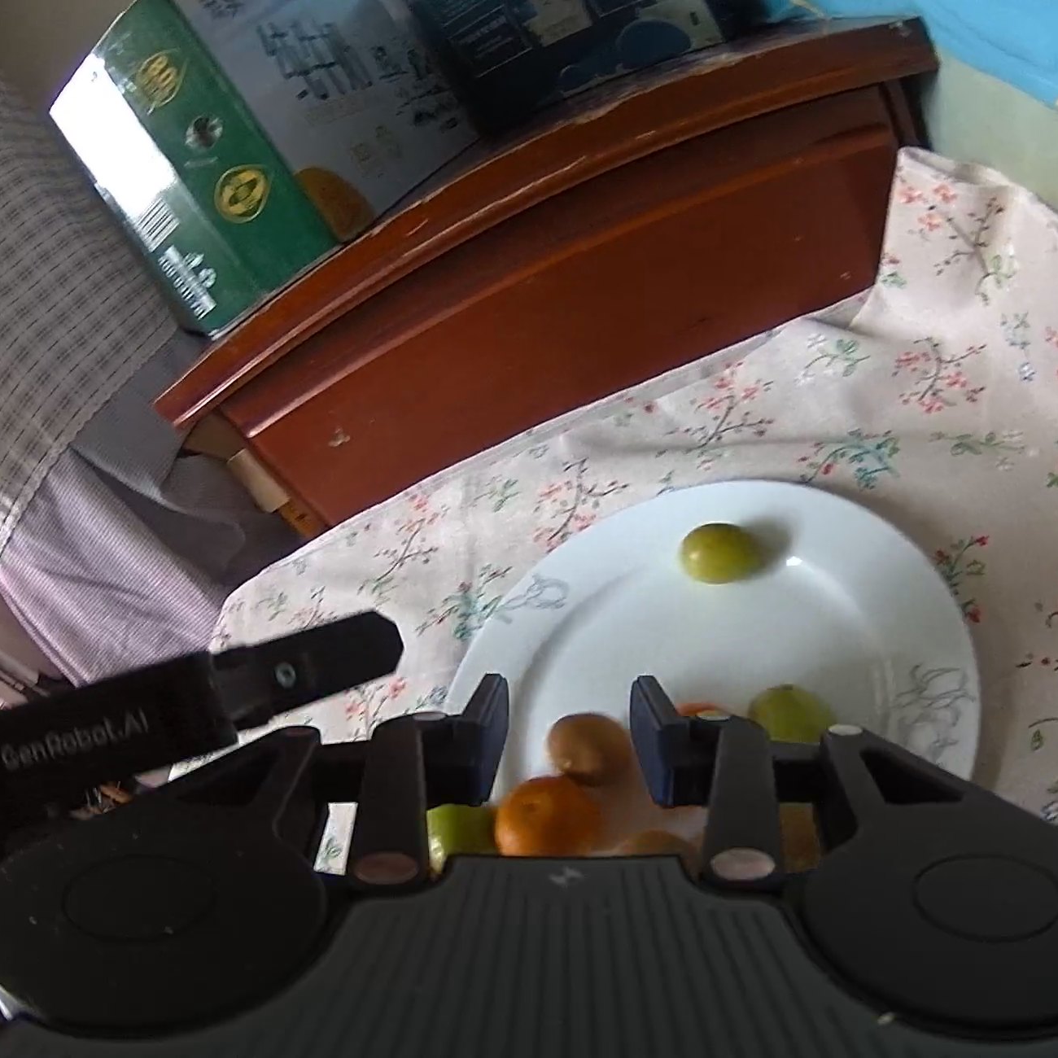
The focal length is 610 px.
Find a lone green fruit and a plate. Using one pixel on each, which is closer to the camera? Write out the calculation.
Lone green fruit: pixel (721, 554), depth ≈ 23.6 cm
Plate: pixel (921, 618), depth ≈ 17.8 cm
Compare the depths: 17.8 < 23.6
Closer: plate
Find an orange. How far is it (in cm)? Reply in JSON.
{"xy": [547, 816], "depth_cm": 18.1}
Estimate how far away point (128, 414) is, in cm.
48.5
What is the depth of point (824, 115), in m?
0.22
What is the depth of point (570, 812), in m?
0.18
